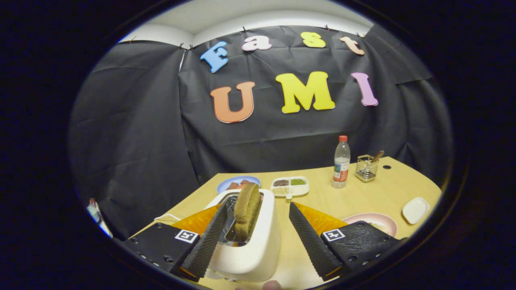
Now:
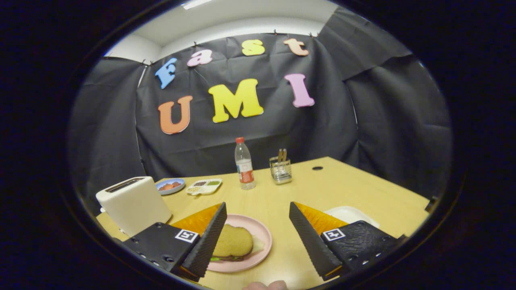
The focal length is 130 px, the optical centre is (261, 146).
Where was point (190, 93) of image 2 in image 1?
[251, 79]
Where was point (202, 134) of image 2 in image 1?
[268, 125]
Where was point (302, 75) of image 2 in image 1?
[366, 75]
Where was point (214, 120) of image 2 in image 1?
[284, 110]
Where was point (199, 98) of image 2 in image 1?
[264, 86]
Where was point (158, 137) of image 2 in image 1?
[211, 126]
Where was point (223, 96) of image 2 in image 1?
[294, 86]
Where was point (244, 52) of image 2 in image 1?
[306, 43]
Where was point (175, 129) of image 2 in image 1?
[234, 117]
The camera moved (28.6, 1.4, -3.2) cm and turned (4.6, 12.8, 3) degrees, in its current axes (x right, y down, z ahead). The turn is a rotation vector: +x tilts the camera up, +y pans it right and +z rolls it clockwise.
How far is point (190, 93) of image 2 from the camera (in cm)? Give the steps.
Same point in image 1: (251, 79)
Lens distortion: too large to triangulate
Estimated depth ~ 80.0 cm
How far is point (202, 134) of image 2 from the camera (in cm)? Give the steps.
Same point in image 1: (268, 125)
Lens distortion: too large to triangulate
Estimated depth ~ 83.9 cm
